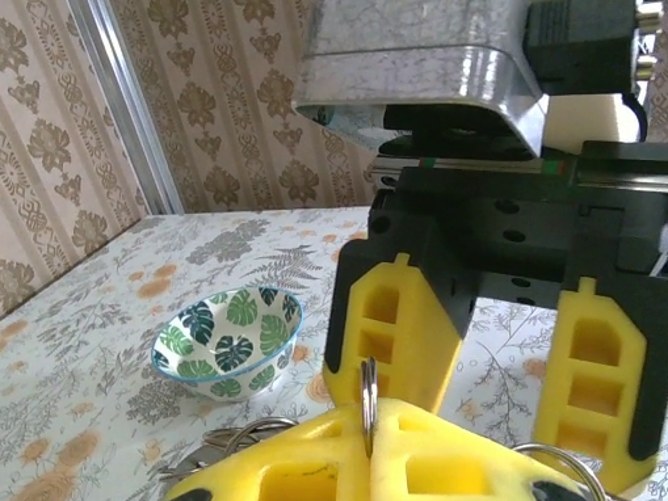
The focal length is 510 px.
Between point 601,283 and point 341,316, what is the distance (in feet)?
0.226

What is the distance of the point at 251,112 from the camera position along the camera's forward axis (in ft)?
2.519

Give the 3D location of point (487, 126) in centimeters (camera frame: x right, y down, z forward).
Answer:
(3.3, -2.7, 10.8)

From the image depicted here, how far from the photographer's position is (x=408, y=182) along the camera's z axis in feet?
0.491

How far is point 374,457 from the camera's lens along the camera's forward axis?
2.80 inches

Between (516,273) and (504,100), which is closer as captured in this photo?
(504,100)

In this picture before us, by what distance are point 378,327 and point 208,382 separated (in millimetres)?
263

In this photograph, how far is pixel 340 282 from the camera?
0.150m

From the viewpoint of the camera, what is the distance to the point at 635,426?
0.108 metres

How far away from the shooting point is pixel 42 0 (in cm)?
70.3

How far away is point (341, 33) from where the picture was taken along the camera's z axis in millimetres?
94

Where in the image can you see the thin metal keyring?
(366, 395)

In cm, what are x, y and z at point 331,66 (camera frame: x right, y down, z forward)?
(0.0, -3.5, 9.5)

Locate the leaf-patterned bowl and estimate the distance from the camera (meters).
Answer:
(229, 339), 0.468 meters

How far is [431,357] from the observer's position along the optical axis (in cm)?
15.3

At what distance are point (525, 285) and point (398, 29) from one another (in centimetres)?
10.7

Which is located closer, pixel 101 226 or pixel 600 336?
pixel 600 336

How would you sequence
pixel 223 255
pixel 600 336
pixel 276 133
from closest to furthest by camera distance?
1. pixel 600 336
2. pixel 223 255
3. pixel 276 133

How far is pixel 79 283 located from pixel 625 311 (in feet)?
2.270
